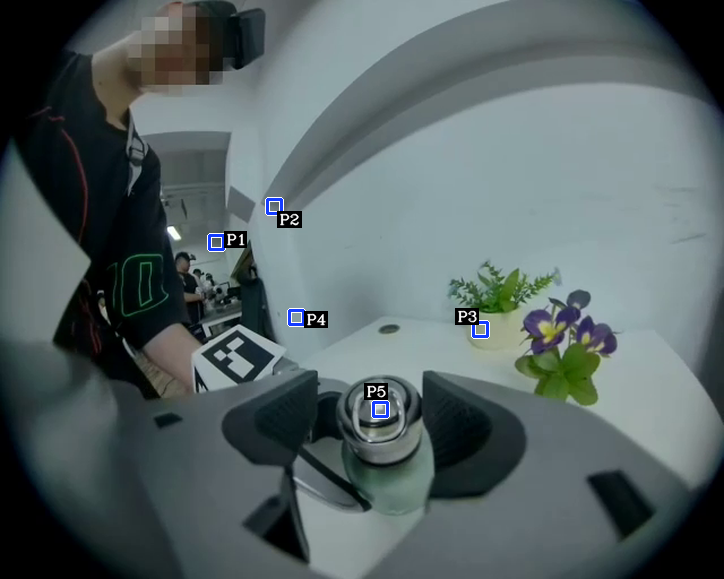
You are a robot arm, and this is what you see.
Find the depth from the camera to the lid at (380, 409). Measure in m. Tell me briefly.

The depth of the lid at (380, 409) is 0.081m.

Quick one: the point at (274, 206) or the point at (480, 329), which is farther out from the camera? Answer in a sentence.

Of the pair the point at (480, 329) and the point at (274, 206), the one farther out is the point at (274, 206).

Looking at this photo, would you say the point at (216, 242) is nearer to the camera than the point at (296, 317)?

no

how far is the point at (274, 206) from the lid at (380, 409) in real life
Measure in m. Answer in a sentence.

The Euclidean distance from the lid at (380, 409) to the point at (274, 206) measures 1.229m.

